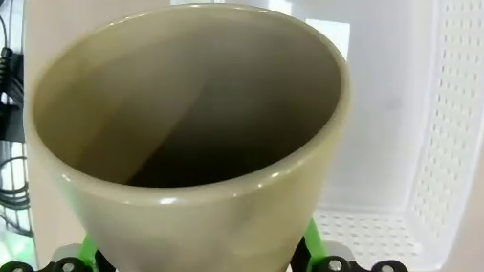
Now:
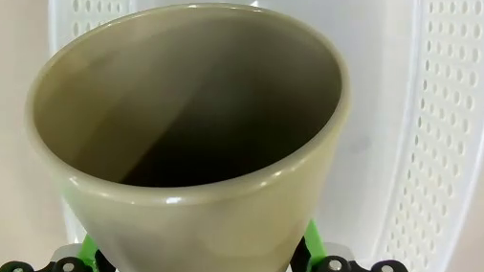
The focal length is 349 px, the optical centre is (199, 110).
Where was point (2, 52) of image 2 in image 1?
[90, 20]
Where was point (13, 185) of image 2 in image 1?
hidden
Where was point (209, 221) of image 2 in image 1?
on the gripper
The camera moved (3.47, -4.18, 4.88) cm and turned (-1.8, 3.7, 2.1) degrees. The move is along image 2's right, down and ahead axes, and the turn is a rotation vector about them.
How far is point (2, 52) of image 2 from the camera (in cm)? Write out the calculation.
Same point in image 1: (90, 20)
Lens distortion: too large to triangulate
Estimated depth ~ 24.7 cm
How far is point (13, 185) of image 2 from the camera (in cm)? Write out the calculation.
Same point in image 1: hidden, so can't triangulate
Estimated depth ~ 26.4 cm
